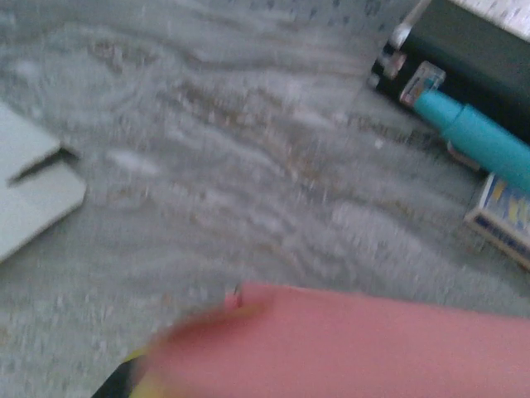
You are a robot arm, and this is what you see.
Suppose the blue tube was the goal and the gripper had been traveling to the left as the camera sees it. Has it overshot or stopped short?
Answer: Overshot
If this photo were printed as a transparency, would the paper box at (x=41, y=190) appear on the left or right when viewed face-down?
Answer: Right
